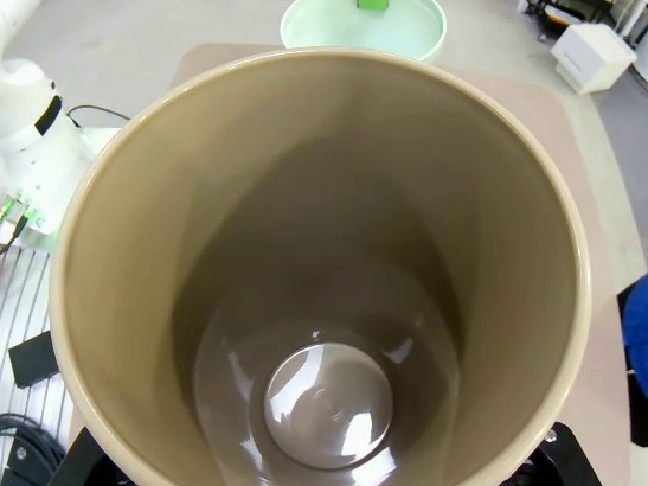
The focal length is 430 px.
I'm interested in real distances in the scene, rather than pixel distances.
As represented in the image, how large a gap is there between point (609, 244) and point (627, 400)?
1435 mm

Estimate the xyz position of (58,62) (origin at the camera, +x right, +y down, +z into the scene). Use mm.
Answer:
(-1352, -921, 1761)

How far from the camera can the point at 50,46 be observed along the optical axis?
5.968 ft

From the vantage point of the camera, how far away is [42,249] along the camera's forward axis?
561 mm

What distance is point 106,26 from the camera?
1892 mm

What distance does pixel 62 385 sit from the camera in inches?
19.16

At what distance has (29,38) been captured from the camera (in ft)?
6.102

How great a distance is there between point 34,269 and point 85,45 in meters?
1.835

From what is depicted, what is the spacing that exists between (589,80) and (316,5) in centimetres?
213.4

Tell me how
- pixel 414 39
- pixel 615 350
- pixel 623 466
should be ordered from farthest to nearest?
pixel 615 350 > pixel 623 466 > pixel 414 39

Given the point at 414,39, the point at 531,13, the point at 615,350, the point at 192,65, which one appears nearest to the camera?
the point at 414,39

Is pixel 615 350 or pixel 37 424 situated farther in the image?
pixel 37 424

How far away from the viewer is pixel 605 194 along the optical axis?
5.397 ft

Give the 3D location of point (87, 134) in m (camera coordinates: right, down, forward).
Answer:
(-0.402, -0.184, 0.638)

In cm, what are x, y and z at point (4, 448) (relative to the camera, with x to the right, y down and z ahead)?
(-44.1, 28.5, 42.5)

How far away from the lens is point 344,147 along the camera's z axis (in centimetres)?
12.3

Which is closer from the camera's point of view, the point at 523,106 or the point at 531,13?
the point at 523,106

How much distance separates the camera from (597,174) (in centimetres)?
169.4

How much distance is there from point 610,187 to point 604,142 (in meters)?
0.292

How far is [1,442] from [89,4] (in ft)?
8.174

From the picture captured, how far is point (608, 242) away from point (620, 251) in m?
0.072

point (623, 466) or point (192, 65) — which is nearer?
point (623, 466)

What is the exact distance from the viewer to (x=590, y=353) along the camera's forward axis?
16.08 inches
